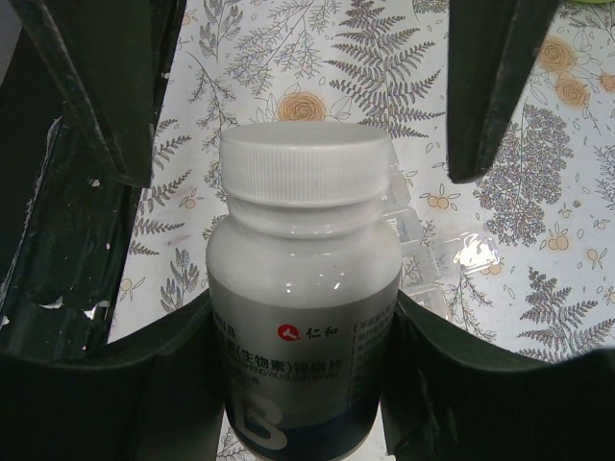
Input: Figure out whether the point at [325, 137] or the point at [212, 129] is nearer the camera.
Output: the point at [325, 137]
Input: Depth reading at the white bottle located at [288, 288]? (Use n/a if it's out of view.)
Output: 3.1 inches
Input: Give a pixel on a capped pill bottle, and its distance along the optical axis in inches. (Use n/a if it's out of view.)
Output: [303, 239], 3.1 inches
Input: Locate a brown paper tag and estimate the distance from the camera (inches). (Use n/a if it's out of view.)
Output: n/a
